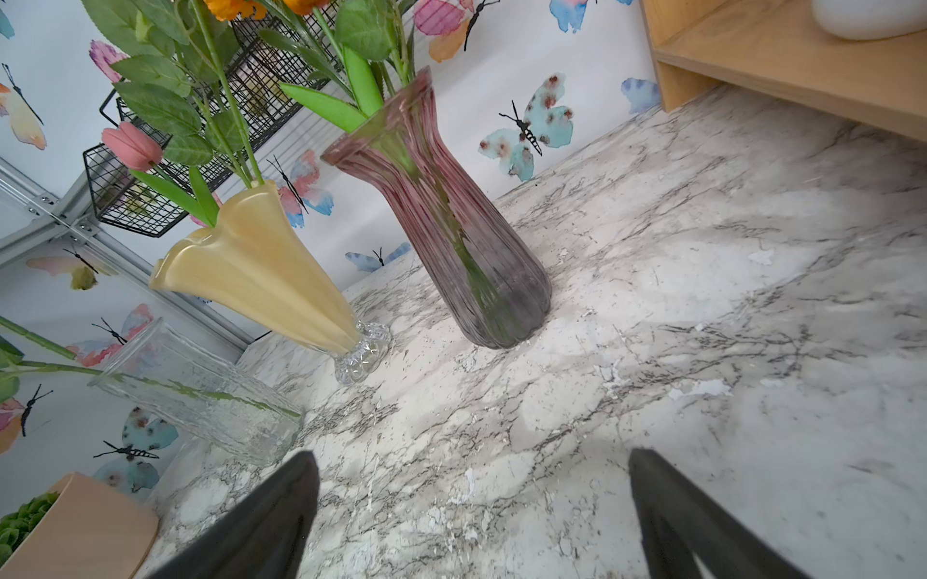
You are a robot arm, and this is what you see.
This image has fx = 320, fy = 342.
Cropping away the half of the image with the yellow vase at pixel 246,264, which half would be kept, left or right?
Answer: Right
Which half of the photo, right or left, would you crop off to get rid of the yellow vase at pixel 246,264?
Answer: Left
